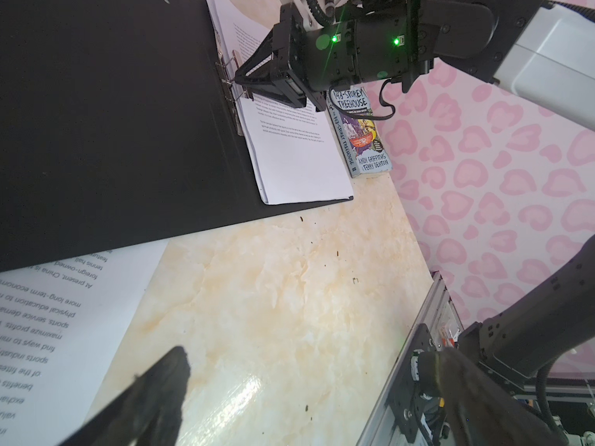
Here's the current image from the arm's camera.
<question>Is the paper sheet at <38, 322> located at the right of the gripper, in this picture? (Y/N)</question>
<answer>N</answer>
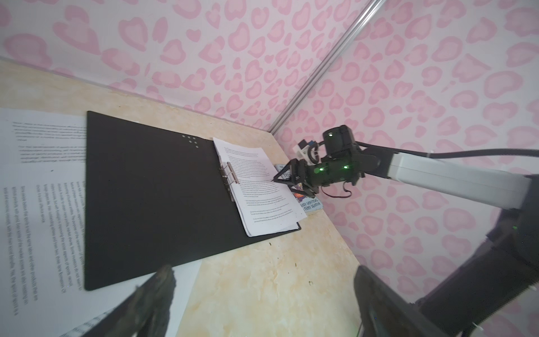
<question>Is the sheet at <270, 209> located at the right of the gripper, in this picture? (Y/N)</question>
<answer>Y</answer>
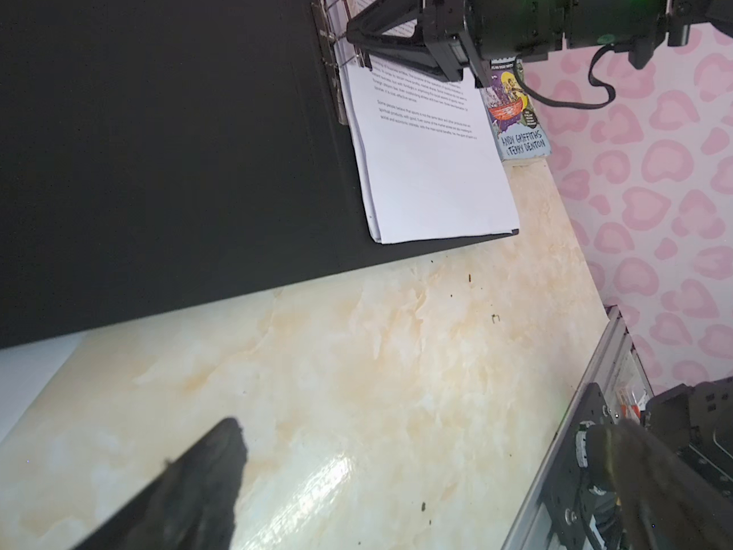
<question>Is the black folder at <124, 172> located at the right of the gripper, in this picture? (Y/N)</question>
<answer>N</answer>
